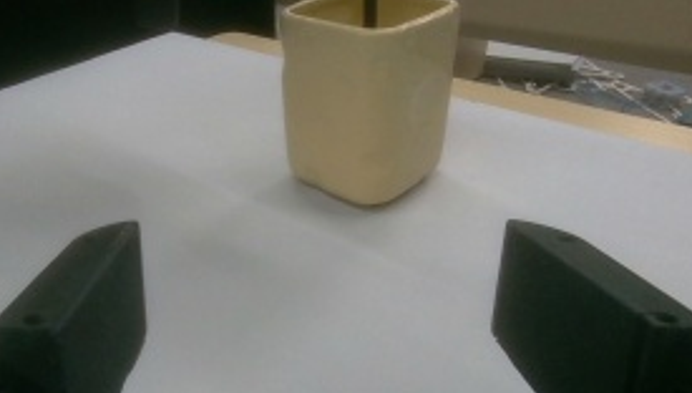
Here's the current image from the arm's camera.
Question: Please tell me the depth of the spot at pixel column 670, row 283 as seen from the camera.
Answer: Around 29 centimetres.

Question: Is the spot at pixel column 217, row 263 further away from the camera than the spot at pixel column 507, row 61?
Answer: No.

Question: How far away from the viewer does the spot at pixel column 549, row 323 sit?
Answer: Around 9 centimetres.

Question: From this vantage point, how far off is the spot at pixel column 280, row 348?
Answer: Around 24 centimetres.

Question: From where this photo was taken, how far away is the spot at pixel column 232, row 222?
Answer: Around 33 centimetres.

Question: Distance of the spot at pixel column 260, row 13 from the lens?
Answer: Around 135 centimetres.

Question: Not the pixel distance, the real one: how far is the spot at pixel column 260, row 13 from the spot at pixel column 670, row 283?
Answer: Around 123 centimetres.

